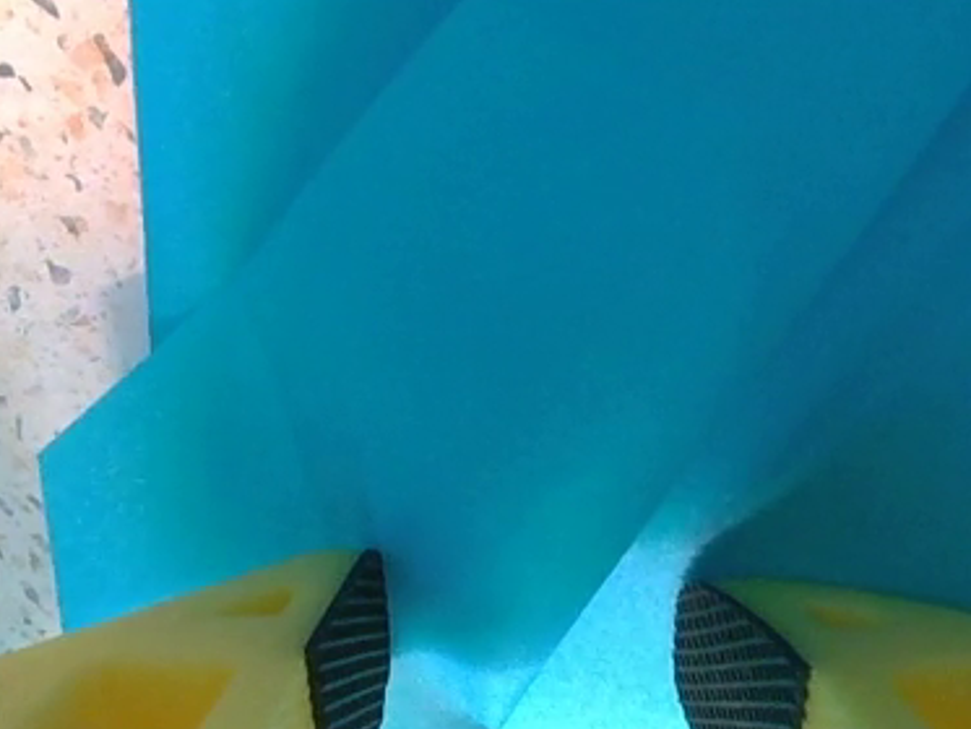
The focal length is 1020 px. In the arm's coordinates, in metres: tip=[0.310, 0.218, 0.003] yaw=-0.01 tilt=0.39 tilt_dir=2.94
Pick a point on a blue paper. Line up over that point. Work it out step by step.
Blue paper: at (482, 339)
Spot straight below the gripper: (557, 599)
Offset right in the picture ≈ -0.003 m
Offset up in the picture ≈ 0.029 m
Picture right, in the arm's axes = (cos(yaw), sin(yaw)) = (cos(-0.01), sin(-0.01)) = (1.000, -0.010)
Picture up, in the arm's axes = (-sin(yaw), cos(yaw)) = (0.010, 1.000)
Move = offset right × picture right + offset up × picture up = -0.003 × (1.000, -0.010) + 0.029 × (0.010, 1.000) = (-0.003, 0.029) m
Goal = tip + move = (0.310, 0.218) + (-0.003, 0.029) = (0.307, 0.247) m
Distance to move = √((-0.003)² + 0.029²) = 0.029 m
Lined up to begin with (within 0.02 m)? 0.029 ≥ 0.02, so no
